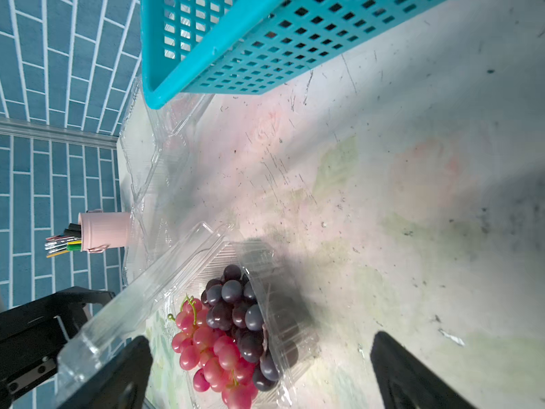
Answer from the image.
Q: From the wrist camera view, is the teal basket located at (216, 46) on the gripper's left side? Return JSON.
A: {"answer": true}
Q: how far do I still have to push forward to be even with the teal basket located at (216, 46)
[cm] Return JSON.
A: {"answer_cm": 7.8}
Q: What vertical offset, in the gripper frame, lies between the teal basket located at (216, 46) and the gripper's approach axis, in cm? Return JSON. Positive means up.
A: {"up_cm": 10.5}
